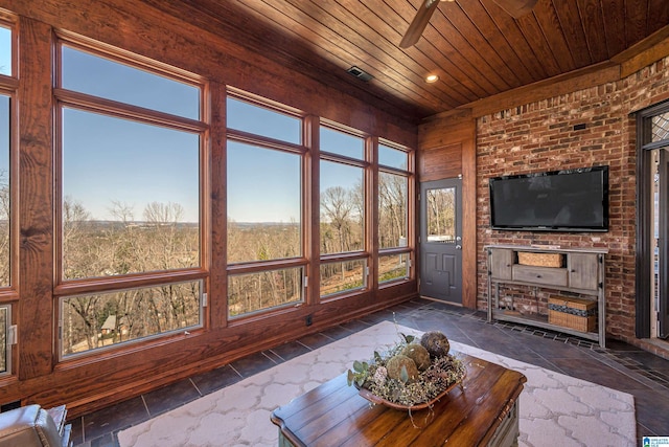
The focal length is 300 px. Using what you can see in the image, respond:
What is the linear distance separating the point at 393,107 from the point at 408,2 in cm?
232

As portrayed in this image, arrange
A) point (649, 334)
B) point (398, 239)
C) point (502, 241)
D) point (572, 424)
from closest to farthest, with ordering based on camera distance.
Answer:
point (572, 424), point (649, 334), point (502, 241), point (398, 239)

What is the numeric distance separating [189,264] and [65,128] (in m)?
1.46

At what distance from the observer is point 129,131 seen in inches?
105

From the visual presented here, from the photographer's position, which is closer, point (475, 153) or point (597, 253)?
point (597, 253)

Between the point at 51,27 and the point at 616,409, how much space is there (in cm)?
497

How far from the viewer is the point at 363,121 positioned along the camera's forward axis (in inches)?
177

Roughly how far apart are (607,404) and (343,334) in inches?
96.6

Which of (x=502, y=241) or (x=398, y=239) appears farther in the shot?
(x=398, y=239)

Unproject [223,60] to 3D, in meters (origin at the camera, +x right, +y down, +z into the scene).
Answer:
(-1.12, -1.64, 3.05)

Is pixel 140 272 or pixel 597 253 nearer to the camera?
pixel 140 272

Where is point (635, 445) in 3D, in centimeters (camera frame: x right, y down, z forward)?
(184, 136, 185)

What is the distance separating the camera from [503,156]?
178 inches

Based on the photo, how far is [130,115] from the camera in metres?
2.62

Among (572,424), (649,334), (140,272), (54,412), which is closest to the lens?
(54,412)

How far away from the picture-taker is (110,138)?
2586 millimetres

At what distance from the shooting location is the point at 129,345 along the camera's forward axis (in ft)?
8.41

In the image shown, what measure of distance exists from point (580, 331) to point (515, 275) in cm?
87

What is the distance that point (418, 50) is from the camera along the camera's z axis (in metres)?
3.29

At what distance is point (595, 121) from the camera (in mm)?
3742

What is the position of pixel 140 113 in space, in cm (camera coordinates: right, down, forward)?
(-170, -96, 265)

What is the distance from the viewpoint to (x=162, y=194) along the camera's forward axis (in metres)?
2.85

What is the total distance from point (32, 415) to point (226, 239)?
7.83 ft
